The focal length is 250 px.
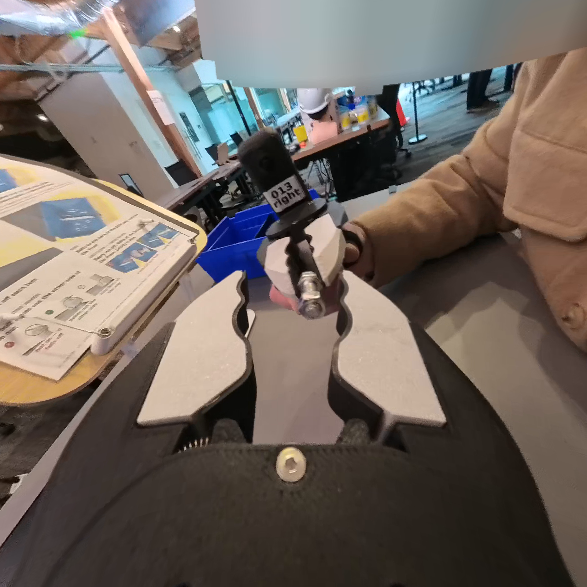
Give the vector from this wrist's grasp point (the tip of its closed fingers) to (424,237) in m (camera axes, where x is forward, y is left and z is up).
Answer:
(0.210, -0.188, 0.070)

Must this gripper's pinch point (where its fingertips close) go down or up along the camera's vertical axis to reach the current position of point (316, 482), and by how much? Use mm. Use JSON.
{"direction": "down", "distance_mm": 46}

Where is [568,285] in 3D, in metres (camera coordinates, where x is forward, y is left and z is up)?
(0.225, -0.251, 0.007)

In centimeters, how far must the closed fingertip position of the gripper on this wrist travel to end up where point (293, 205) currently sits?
16.5

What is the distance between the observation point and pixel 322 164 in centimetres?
333.9

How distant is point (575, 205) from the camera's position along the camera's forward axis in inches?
8.04

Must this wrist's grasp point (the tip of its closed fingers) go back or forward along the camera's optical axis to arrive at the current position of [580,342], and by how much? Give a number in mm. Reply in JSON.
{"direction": "forward", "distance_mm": 73}

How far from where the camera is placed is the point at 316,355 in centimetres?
35.9

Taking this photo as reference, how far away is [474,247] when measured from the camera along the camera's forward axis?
403mm

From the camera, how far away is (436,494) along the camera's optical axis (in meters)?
0.045

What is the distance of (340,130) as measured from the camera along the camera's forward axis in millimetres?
1671

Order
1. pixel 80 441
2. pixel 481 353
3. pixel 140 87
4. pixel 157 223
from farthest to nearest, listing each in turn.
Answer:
pixel 140 87
pixel 157 223
pixel 481 353
pixel 80 441

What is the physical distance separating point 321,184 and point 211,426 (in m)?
3.434

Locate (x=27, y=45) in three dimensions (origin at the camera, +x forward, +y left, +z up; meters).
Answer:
(3.445, 3.727, 3.474)

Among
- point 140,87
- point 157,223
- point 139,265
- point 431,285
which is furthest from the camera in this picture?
point 140,87

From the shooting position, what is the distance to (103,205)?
39.0 cm

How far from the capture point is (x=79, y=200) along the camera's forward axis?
0.376 metres

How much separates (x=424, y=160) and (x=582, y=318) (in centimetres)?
331.4

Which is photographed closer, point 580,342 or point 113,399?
point 113,399

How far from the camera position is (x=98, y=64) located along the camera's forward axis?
4.509 meters

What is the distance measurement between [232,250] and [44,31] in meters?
4.508

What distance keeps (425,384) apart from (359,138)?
1.861 metres

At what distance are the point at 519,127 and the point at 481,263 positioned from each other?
18.4 centimetres

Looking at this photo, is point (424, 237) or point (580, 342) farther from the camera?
point (424, 237)

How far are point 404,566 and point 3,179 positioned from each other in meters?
0.570

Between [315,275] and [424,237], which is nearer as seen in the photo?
[315,275]

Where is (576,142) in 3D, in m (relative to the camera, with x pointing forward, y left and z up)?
(0.198, -0.227, 0.121)
